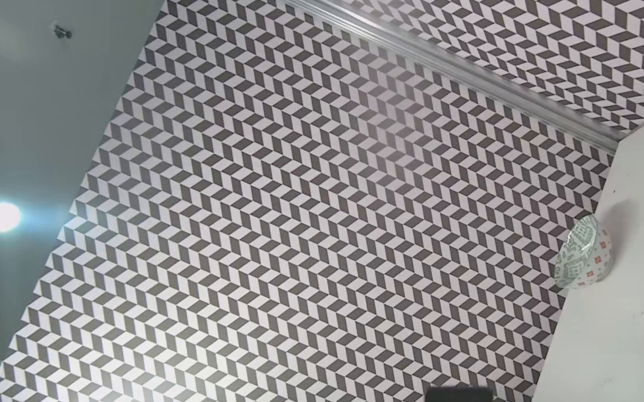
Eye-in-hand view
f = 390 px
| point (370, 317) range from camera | 696 mm |
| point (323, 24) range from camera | 814 mm |
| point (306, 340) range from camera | 701 mm |
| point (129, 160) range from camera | 810 mm |
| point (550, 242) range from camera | 678 mm |
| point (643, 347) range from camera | 374 mm |
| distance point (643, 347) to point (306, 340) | 517 mm |
